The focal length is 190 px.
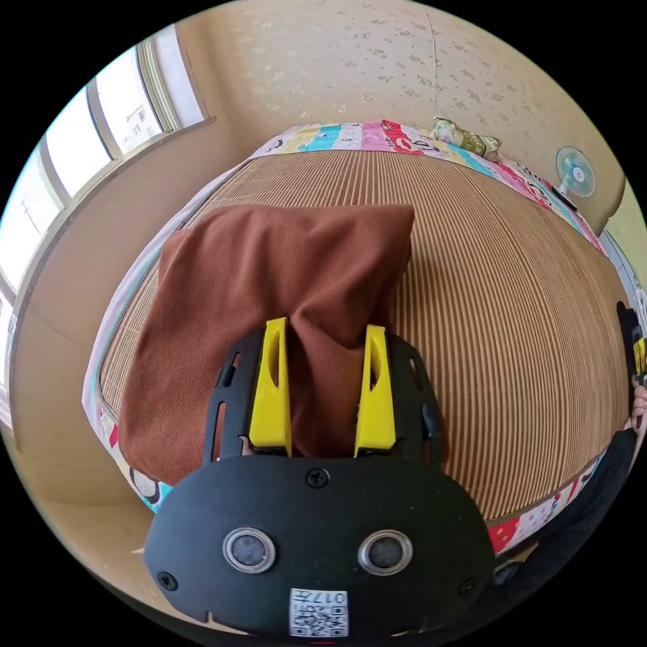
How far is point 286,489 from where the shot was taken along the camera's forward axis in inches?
1.67

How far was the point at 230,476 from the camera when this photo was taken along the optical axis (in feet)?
0.14

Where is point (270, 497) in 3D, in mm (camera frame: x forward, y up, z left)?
(40, -48, 17)

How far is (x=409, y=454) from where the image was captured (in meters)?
0.06

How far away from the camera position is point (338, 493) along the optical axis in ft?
0.14

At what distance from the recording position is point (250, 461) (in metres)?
0.05

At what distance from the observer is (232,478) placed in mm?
43

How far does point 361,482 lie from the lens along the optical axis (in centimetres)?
4.5

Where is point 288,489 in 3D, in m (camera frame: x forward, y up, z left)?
(0.043, -0.046, 0.011)

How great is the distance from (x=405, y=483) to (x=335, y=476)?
22 mm

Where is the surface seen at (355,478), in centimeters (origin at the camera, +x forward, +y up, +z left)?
(4.6, -4.4, -0.8)

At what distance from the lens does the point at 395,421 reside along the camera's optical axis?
0.07 meters

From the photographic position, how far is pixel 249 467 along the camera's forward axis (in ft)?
0.15
